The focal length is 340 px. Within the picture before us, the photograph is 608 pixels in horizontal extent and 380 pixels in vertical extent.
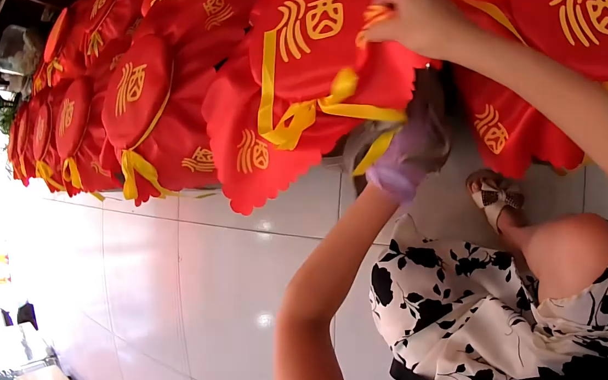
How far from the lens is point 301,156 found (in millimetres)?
453

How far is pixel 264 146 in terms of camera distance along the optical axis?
499mm

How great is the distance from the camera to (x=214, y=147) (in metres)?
0.508

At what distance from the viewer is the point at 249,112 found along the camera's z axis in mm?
489

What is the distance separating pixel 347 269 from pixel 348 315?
47.4 cm

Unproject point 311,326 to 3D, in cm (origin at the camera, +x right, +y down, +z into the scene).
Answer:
(0.3, 15.4, 36.3)

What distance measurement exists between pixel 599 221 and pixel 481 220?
1.724 ft

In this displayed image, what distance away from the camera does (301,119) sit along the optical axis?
42.8cm

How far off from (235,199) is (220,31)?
0.306m

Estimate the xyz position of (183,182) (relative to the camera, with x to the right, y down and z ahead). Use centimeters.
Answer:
(-22.5, -1.5, 59.7)

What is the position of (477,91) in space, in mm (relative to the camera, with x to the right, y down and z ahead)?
(213, -130, 374)

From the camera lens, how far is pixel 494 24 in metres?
0.310

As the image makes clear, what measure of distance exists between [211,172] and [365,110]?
32.0 centimetres

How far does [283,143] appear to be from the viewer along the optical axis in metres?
0.428

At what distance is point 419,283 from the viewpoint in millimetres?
523

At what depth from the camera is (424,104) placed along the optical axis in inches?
15.81
